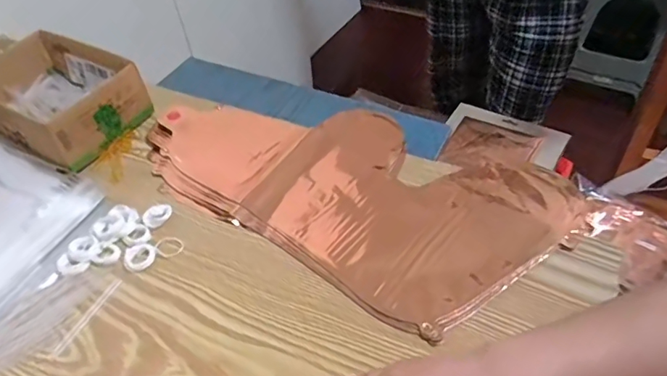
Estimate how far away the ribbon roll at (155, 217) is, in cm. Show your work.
Endpoints: (145, 225), (168, 204)
True span ≈ 3.1 cm
Apparent span = sqrt((168 - 145)^2 + (225 - 204)^2) = 31 px
Focal length ≈ 490 px
Depth = focal length * true span / apparent span = 490 * 3.1 / 31 = 49.0 cm
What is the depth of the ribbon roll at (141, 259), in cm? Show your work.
Endpoints: (123, 257), (155, 257)
True span ≈ 3.0 cm
Apparent span = 155 - 123 = 32 px
Depth = focal length * true span / apparent span = 490 * 3.0 / 32 = 45.9 cm
